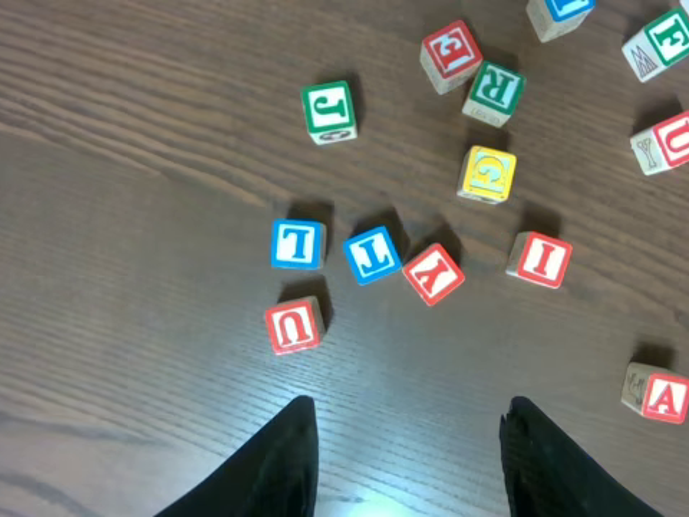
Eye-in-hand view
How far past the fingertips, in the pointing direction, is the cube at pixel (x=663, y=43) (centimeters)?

26.4cm

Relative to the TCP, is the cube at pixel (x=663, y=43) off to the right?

Yep

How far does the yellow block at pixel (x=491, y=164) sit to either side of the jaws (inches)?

2.2in right

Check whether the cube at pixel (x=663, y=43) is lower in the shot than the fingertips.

Nope

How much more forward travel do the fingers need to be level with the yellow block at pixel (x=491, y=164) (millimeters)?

226mm

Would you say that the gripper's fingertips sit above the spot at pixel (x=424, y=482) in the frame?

Yep

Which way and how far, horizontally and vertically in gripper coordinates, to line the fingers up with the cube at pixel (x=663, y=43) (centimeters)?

16.9cm right, then 6.6cm up

